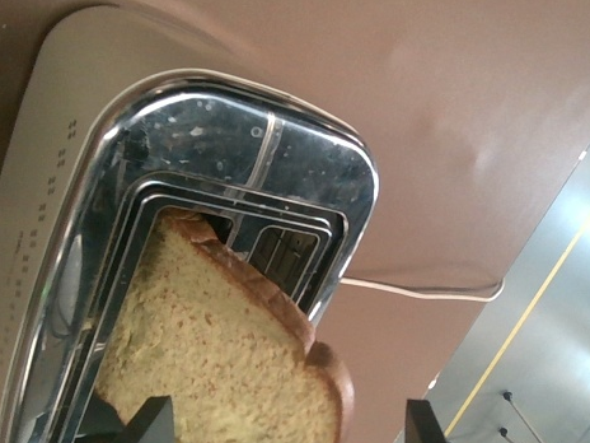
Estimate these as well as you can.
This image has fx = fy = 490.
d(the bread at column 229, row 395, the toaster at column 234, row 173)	3.8 in
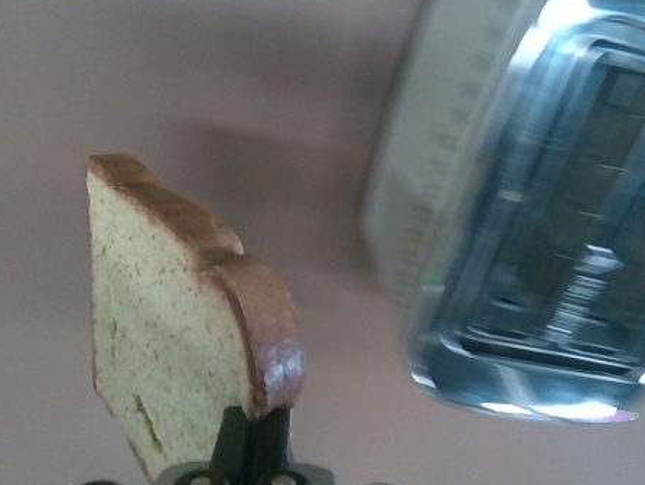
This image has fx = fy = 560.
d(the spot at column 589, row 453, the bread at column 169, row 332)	22.9 in
